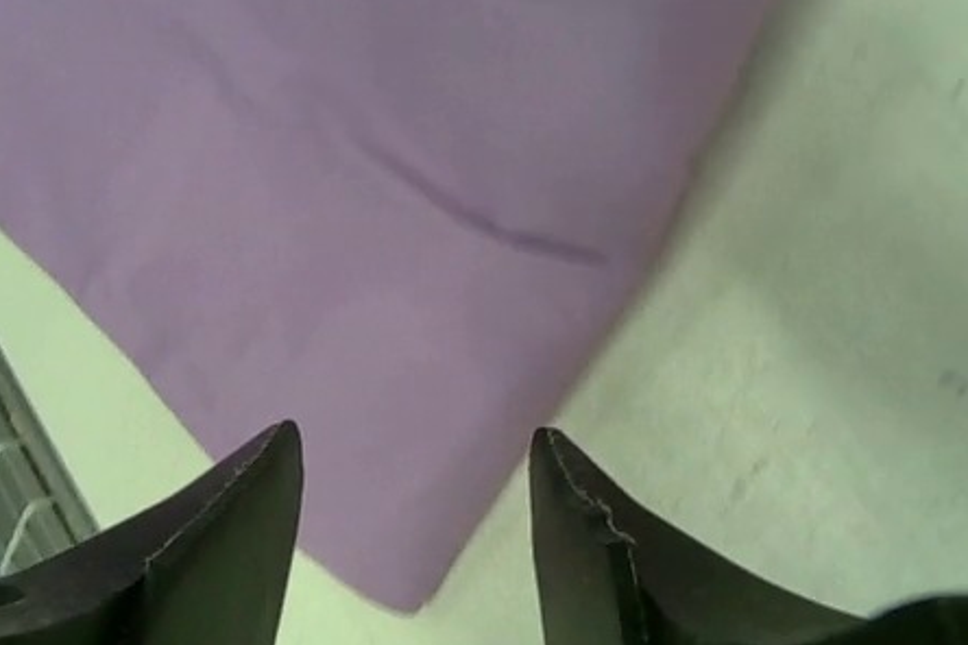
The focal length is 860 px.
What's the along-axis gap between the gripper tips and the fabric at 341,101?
16.8 centimeters.

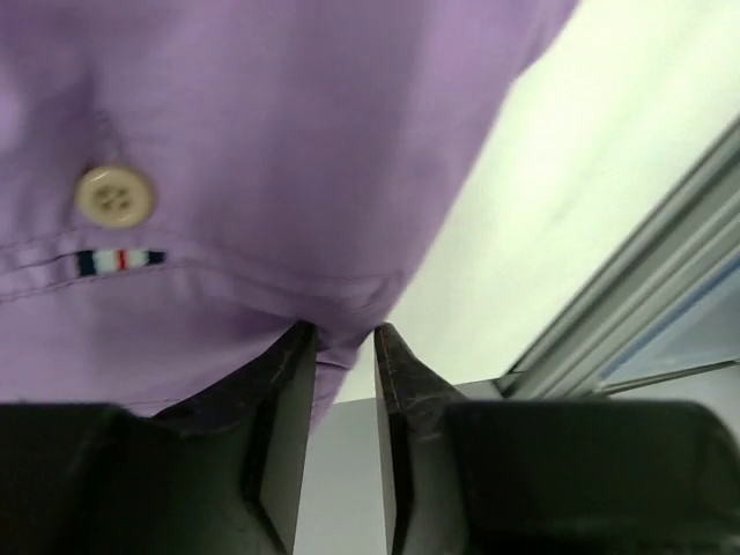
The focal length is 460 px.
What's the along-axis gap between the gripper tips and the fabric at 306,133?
1.4 centimeters.

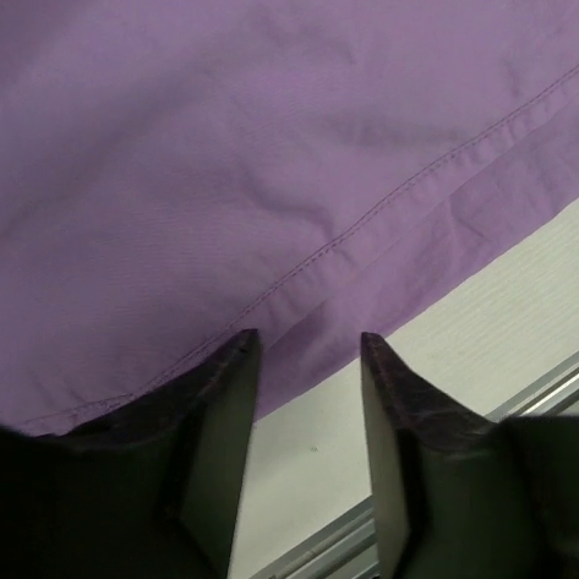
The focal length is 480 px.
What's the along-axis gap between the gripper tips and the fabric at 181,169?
3.1 centimeters.

